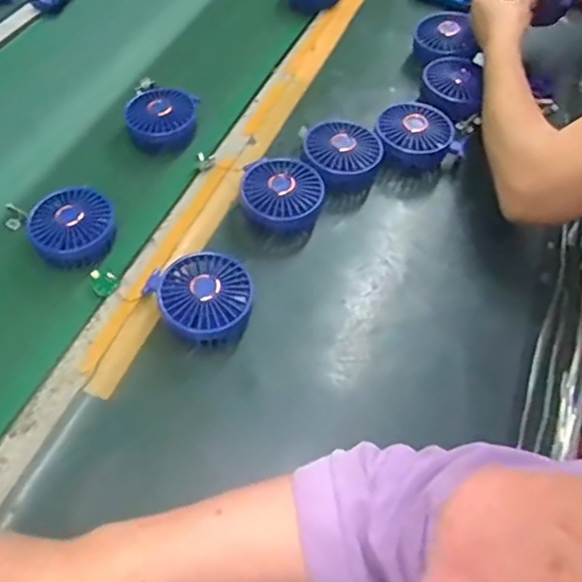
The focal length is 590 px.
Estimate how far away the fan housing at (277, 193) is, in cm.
63.0
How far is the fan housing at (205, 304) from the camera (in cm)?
55.7
